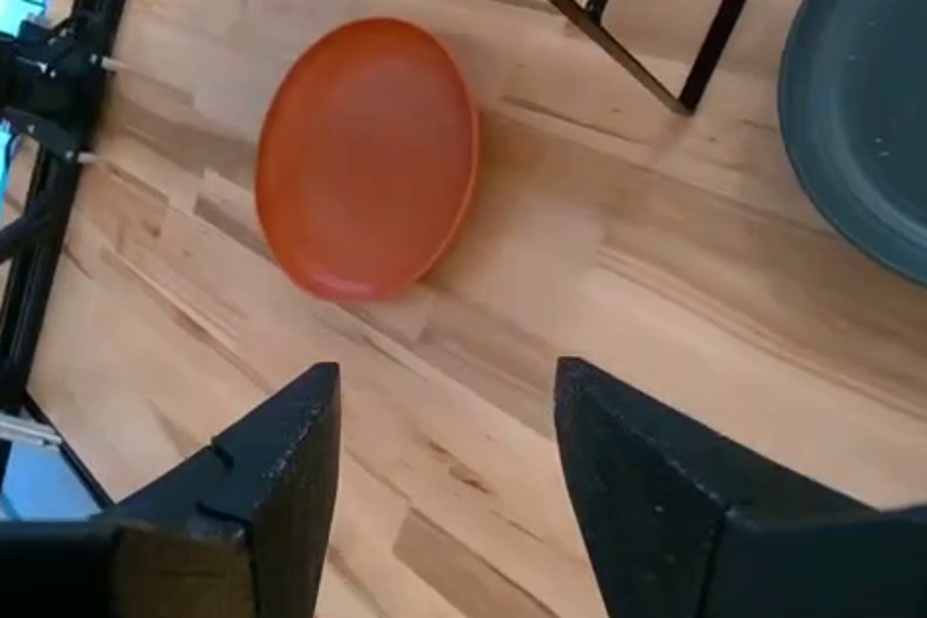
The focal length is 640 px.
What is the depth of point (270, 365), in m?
0.522
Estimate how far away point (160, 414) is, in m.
0.610
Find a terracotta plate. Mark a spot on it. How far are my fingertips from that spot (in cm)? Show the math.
Where the fingertips would meet: at (450, 385), depth ≈ 10.9 cm
Terracotta plate: at (369, 130), depth ≈ 45.4 cm
Ahead = object depth - fingertip depth = 45.4 - 10.9 = 34.5 cm
Right of the fingertips ≈ -2.5 cm
Down from the fingertips ≈ -12.2 cm
Straight-line distance = sqrt(ahead^2 + right^2 + down^2) = sqrt(34.5^2 + (-2.5)^2 + (-12.2)^2) = 36.7 cm
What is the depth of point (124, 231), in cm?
66.3
